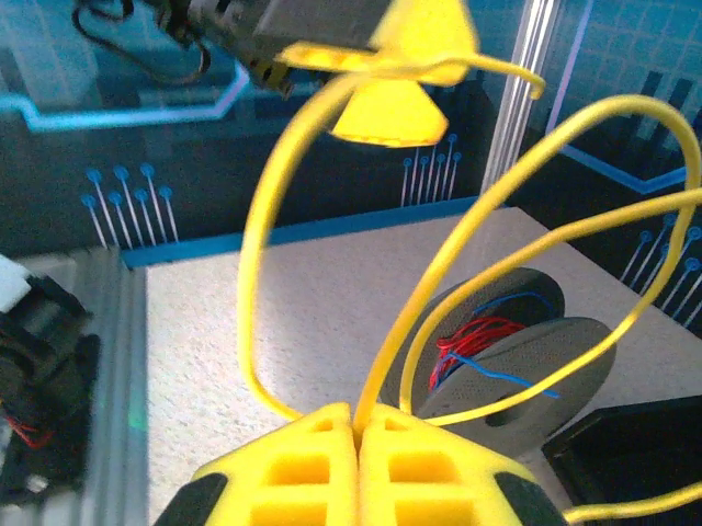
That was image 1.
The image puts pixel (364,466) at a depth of 0.07 m.
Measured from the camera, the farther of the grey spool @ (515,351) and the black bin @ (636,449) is the black bin.
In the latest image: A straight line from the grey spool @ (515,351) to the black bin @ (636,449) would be 0.26 m long.
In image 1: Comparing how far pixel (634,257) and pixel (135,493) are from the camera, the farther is pixel (634,257).
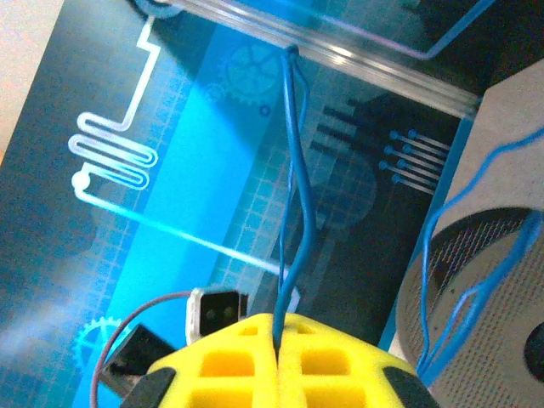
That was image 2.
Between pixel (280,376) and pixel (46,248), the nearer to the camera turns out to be pixel (280,376).
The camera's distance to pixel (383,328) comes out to 0.76 m.
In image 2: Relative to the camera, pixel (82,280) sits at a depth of 0.74 m.
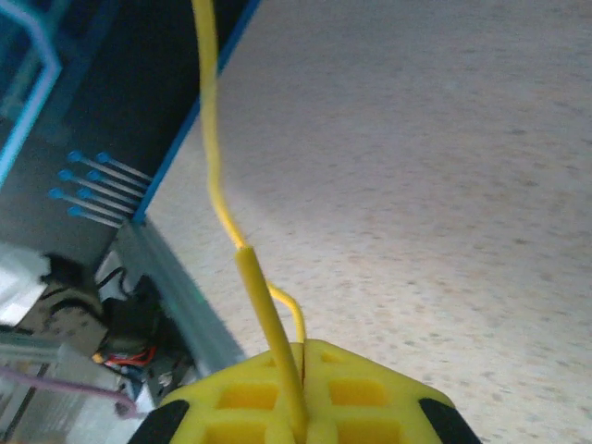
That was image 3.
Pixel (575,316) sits 0.18 m from the camera.
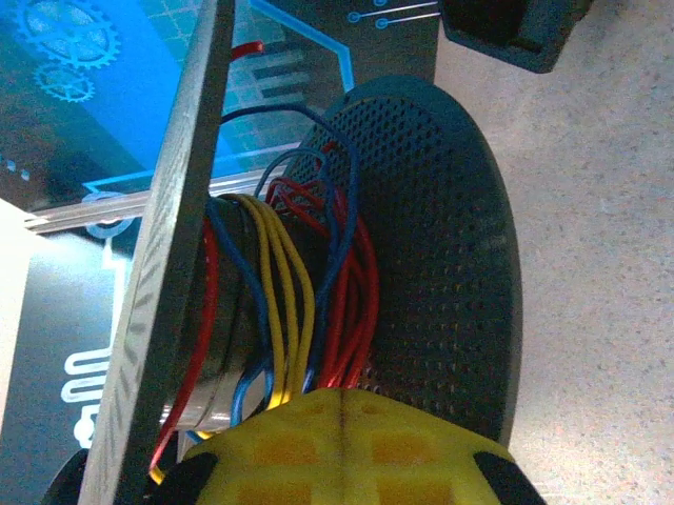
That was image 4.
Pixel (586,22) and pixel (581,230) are 0.13 m apart.
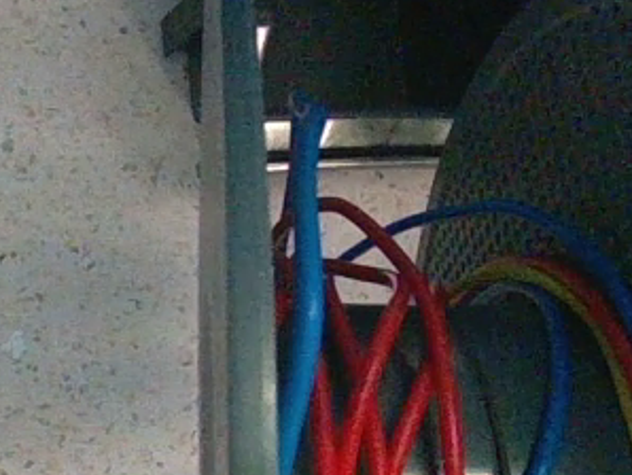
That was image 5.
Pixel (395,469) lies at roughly 0.11 m from the camera.
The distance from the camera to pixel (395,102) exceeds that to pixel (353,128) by 0.05 m.
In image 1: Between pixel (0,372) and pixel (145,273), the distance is 0.31 m.
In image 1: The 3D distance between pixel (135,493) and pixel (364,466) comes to 0.42 m.
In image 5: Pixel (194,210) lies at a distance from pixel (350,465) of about 0.22 m.
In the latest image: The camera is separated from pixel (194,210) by 0.32 m.
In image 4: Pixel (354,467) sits 0.06 m from the camera.
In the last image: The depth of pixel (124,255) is 0.30 m.
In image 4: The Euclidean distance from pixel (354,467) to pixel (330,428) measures 0.01 m.
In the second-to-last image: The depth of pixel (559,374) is 0.36 m.
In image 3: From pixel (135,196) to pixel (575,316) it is 0.70 m.
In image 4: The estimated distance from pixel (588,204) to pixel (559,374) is 0.17 m.
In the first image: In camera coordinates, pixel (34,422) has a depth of 0.39 m.
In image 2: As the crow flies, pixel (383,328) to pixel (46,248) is 0.79 m.
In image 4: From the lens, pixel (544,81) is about 0.31 m away.
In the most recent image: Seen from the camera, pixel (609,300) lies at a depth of 0.13 m.
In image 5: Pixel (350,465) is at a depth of 0.11 m.
